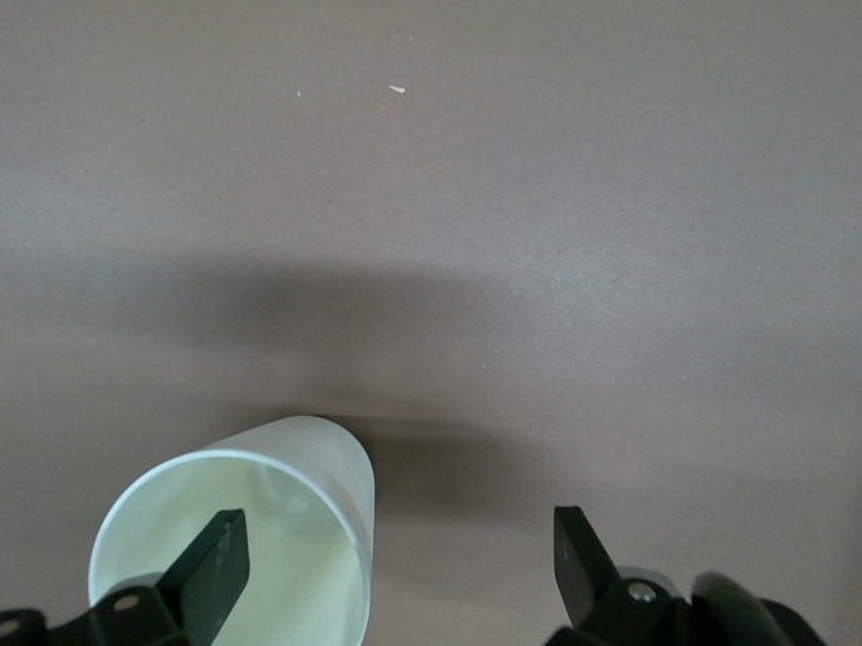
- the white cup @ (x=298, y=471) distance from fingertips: 0.044 metres
